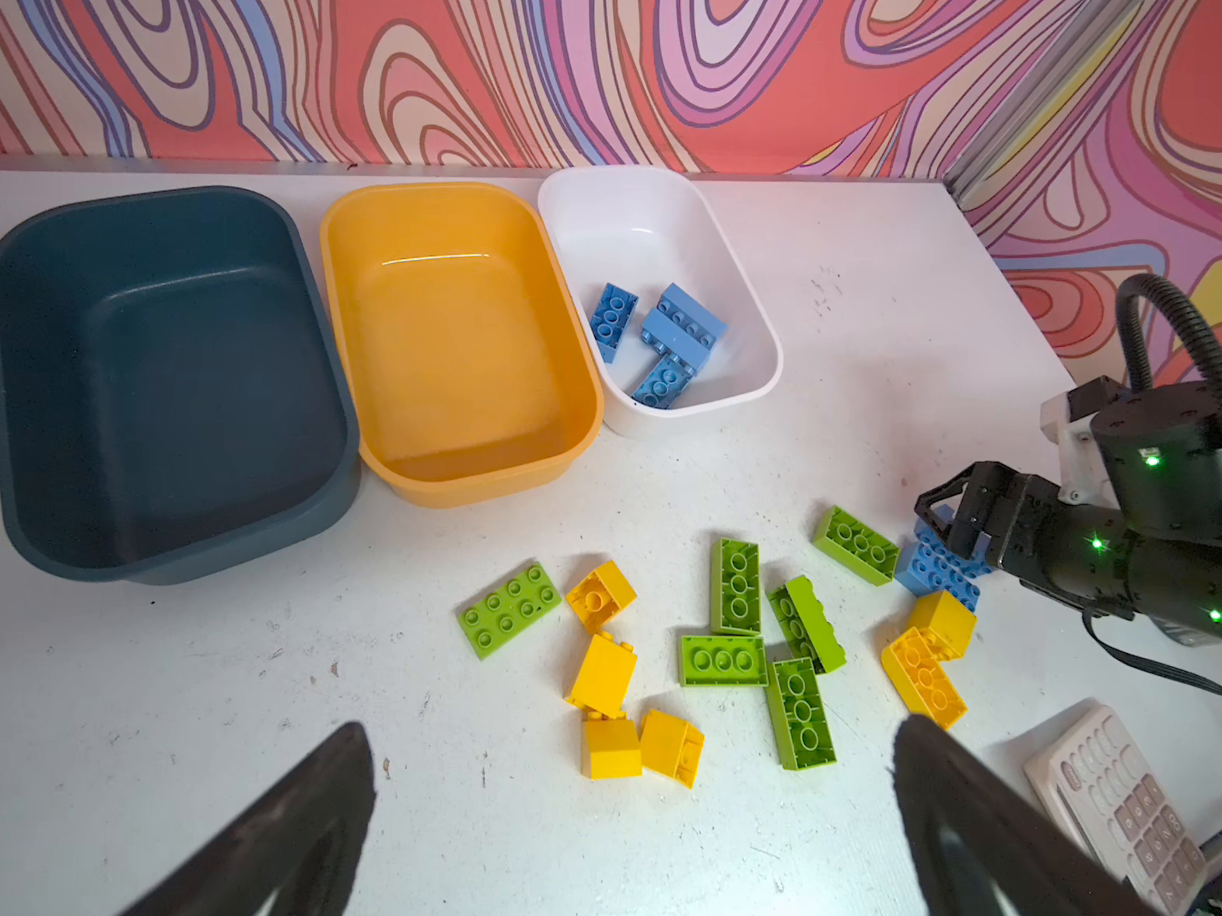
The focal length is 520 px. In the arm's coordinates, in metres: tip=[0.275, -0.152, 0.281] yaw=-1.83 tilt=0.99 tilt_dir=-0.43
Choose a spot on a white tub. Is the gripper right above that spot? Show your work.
White tub: at (749, 323)
Going straight down, the gripper lands at: (510, 766)
Gap right in the picture ≈ 0.171 m
Gap up in the picture ≈ 0.318 m
Picture right, in the arm's axes = (cos(yaw), sin(yaw)) = (cos(-1.83), sin(-1.83)) = (-0.256, -0.967)
Picture up, in the arm's axes = (-sin(yaw), cos(yaw)) = (0.967, -0.256)
Move = gap right × picture right + gap up × picture up = 0.171 × (-0.256, -0.967) + 0.318 × (0.967, -0.256) = (0.264, -0.247) m
Target = tip + move = (0.275, -0.152) + (0.264, -0.247) = (0.539, -0.399) m
Length of the move = √(0.264² + (-0.247)²) = 0.362 m
Lined up (within 0.02 m)? 0.362 ≥ 0.02, so no
